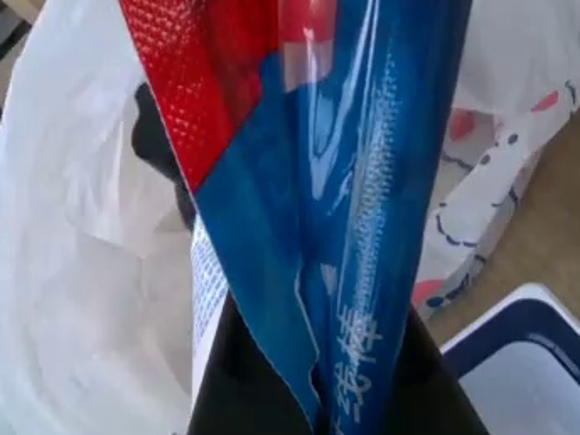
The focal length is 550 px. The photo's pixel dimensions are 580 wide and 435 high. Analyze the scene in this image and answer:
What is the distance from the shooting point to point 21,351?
0.256 metres

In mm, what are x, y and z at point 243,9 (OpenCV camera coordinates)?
(-5, -23, 62)

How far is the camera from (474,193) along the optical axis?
0.240 meters

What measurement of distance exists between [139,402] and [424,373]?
0.258 m

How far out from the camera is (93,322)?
29.6 centimetres

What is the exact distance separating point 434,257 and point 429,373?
0.532ft

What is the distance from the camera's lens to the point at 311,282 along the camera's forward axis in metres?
0.072

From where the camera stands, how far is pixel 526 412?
206 millimetres

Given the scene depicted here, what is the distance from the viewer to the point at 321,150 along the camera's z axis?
66 millimetres

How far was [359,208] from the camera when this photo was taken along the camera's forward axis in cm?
6.4

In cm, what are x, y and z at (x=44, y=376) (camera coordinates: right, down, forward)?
(-12.4, 8.1, 26.8)

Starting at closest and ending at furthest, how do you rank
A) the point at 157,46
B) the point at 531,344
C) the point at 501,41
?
the point at 157,46 < the point at 531,344 < the point at 501,41

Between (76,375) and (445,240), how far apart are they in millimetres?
202

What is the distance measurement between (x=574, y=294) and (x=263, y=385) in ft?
0.795

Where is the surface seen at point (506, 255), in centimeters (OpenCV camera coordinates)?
(11.4, 2.0, 30.0)

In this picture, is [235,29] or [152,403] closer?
[235,29]

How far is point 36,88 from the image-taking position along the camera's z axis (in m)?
0.234

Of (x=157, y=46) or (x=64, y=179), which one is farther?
(x=64, y=179)

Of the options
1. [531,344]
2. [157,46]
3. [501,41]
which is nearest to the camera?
[157,46]

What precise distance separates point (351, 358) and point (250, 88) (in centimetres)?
3.5

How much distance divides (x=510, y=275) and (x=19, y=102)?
0.828ft

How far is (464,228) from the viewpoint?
237 millimetres

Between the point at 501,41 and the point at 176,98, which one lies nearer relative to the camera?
the point at 176,98
